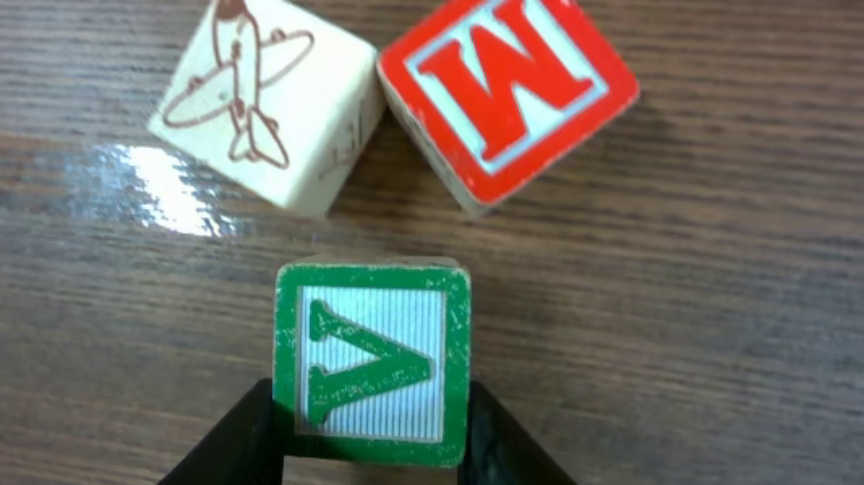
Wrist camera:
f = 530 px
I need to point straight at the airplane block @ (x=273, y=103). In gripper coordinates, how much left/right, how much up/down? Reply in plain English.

In the gripper's own frame, pointing the fingers straight at the airplane block @ (x=273, y=103) calls for a shift of 0.016 meters to the left and 0.052 meters up.

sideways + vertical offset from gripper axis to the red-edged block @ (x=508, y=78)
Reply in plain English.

Aligning the claw with the red-edged block @ (x=508, y=78) in the end effector's frame takes 0.021 meters to the right and 0.056 meters up.

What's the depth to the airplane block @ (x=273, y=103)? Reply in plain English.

The camera is 0.086 meters from the airplane block @ (x=273, y=103).

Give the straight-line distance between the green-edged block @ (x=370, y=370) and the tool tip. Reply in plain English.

0.018 meters in a straight line.

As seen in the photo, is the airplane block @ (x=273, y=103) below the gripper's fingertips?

No.

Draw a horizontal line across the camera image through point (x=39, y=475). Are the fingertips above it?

Yes.

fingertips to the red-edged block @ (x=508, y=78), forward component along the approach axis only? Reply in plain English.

0.010 meters more.

